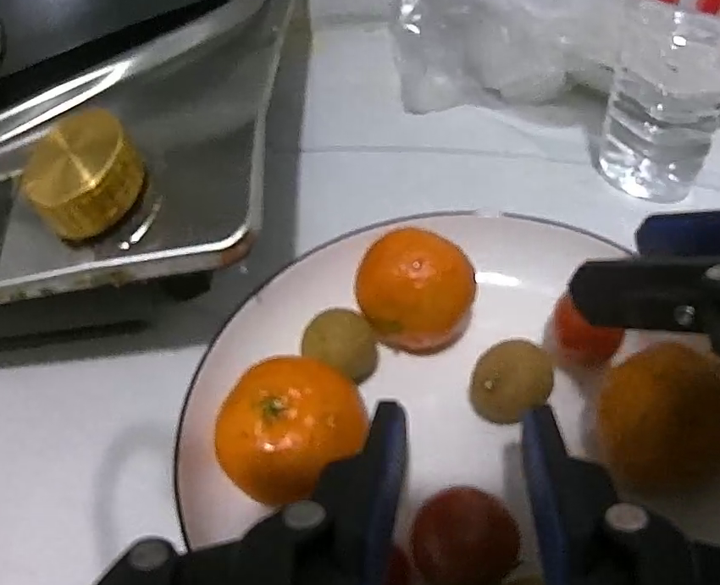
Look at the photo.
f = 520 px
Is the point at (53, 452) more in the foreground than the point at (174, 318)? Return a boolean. true
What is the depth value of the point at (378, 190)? The estimated depth of the point at (378, 190) from the camera is 26.9 cm.
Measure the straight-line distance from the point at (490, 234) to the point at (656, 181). Taking depth into account, the point at (490, 234) and the point at (656, 181) are 12.1 cm apart.
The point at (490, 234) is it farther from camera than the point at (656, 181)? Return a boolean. false
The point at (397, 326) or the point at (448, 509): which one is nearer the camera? In the depth comparison of the point at (397, 326) and the point at (448, 509), the closer one is the point at (448, 509).
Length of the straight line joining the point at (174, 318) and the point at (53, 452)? Taking depth into account, the point at (174, 318) and the point at (53, 452) are 7.9 cm apart.
